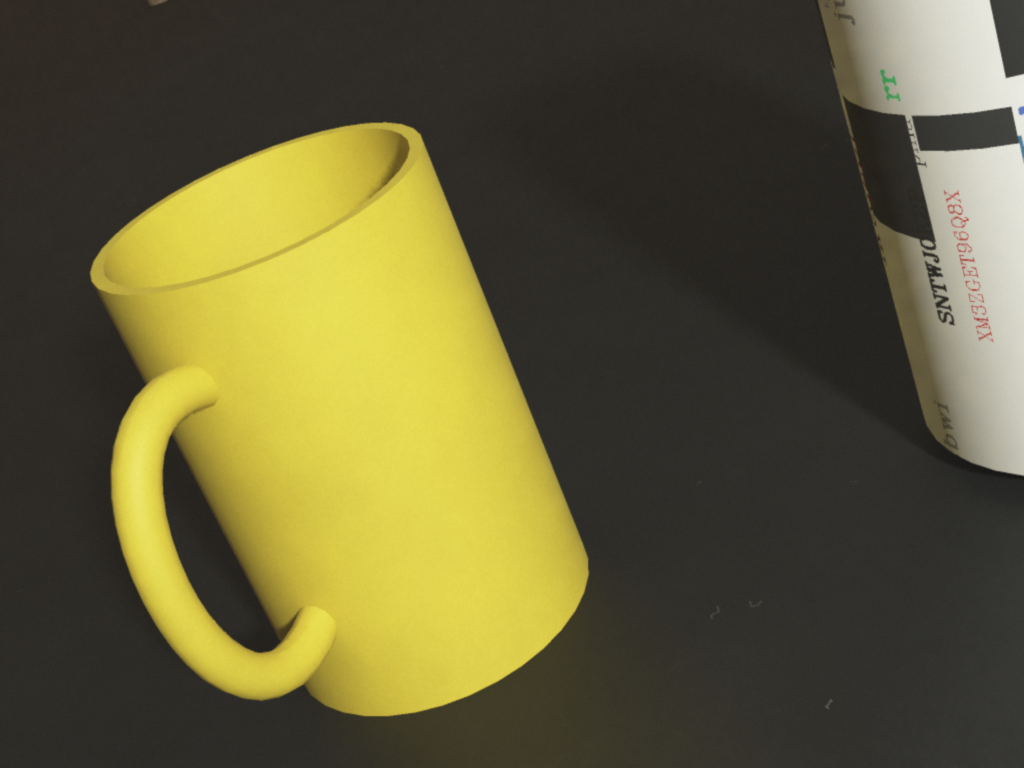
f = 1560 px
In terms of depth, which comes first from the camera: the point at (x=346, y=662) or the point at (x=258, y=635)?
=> point at (x=346, y=662)
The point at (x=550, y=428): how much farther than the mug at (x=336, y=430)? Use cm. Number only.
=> 13
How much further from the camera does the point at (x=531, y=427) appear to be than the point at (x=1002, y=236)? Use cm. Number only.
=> 5
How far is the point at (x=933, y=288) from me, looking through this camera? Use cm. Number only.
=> 33
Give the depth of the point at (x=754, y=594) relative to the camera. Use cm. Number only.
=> 35
